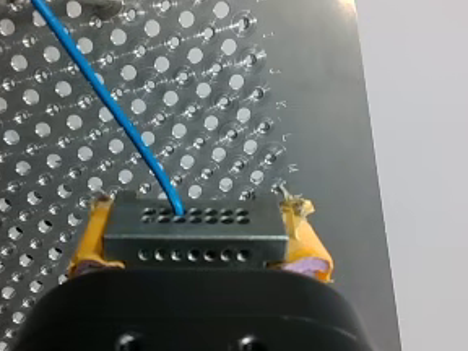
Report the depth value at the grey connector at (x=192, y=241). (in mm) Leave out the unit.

120

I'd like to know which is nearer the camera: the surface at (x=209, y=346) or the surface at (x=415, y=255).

surface at (x=209, y=346)

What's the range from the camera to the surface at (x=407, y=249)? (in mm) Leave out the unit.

340

